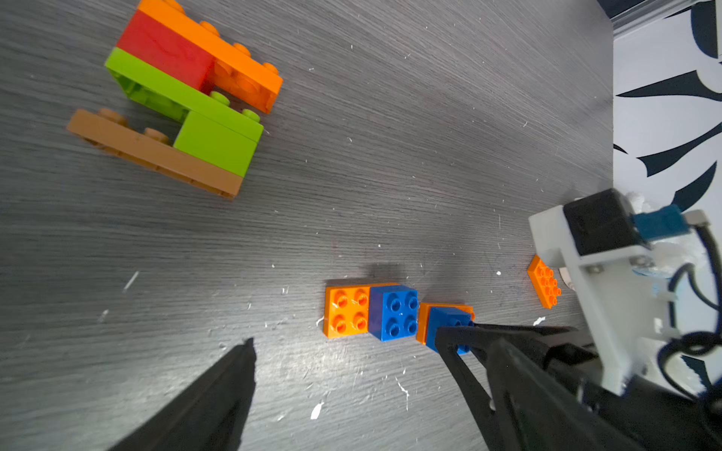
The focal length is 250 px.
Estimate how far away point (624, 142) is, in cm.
56.0
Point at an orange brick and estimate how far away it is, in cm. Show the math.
Position in the image: (540, 273)
Endpoints: (533, 258), (555, 304)
Span in pixels = sqrt((555 - 533)^2 + (304 - 258)^2) = 51 px
True span: about 6.9 cm
Depth = focal length * true span / span in pixels = 250 * 6.9 / 51 = 33.8 cm
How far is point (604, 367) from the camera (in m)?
0.119
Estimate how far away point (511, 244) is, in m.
0.312
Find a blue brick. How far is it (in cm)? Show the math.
Position in the image: (395, 301)
Endpoints: (369, 312), (417, 314)
Span in pixels = sqrt((417 - 369)^2 + (314 - 312)^2) = 48 px
True span: about 3.6 cm
Depth = focal length * true span / span in pixels = 250 * 3.6 / 48 = 18.8 cm
